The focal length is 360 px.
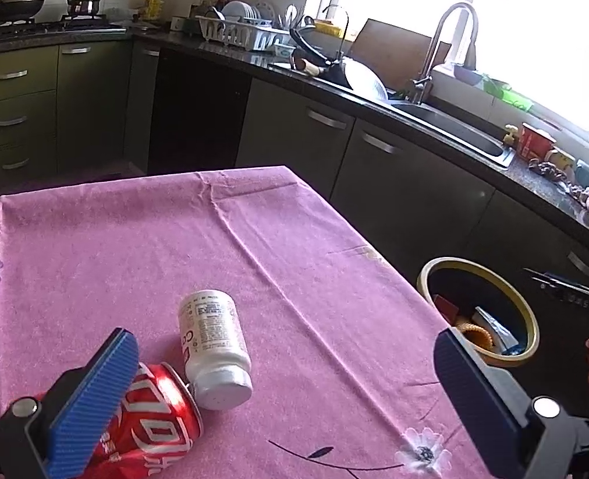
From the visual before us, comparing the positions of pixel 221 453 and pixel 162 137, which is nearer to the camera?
pixel 221 453

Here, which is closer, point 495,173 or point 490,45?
point 495,173

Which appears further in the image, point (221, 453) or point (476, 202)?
point (476, 202)

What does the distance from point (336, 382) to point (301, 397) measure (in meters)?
0.036

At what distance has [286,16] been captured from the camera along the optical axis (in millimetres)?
1388

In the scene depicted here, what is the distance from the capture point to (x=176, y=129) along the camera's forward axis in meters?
1.425

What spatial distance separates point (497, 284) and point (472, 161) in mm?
316

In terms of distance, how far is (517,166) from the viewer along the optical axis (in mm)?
847

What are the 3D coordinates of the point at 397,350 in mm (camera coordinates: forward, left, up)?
(325, -99, -107)

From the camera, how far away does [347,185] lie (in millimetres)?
992

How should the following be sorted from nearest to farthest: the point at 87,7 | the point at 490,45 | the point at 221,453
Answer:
1. the point at 221,453
2. the point at 490,45
3. the point at 87,7

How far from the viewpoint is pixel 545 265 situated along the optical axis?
696 mm

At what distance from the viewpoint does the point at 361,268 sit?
41.9cm

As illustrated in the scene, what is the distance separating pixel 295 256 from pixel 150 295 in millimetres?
170

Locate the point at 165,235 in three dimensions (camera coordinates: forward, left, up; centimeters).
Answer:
(37.7, 14.2, 0.5)

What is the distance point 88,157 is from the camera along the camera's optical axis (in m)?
1.621

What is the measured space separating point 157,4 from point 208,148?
1.281 metres

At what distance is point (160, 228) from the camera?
1.263 ft

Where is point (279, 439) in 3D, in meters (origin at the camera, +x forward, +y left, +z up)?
(0.227, 0.010, -0.142)

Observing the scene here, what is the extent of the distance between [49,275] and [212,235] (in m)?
0.187

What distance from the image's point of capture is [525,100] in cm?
107.0

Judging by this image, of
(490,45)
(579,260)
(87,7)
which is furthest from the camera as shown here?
(87,7)

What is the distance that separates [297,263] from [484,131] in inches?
43.55
